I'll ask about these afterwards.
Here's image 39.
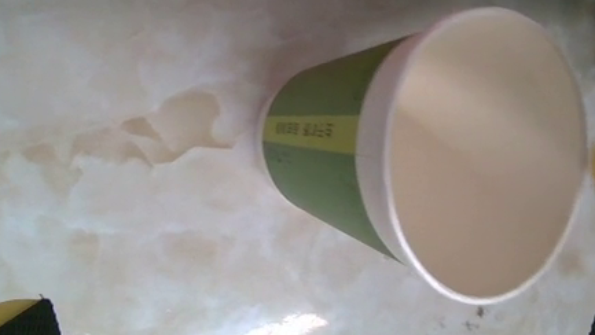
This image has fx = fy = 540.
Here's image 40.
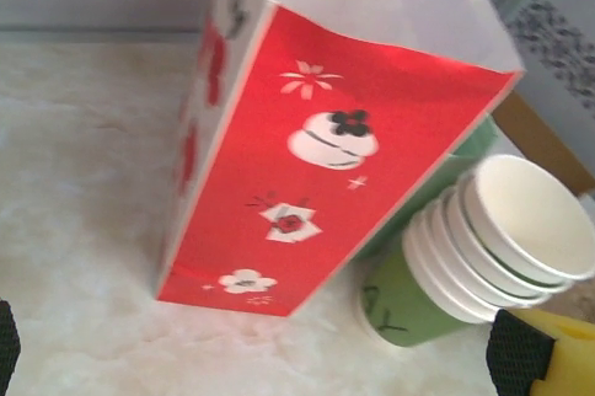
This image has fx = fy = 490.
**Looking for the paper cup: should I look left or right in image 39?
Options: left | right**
right

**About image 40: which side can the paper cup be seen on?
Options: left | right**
right

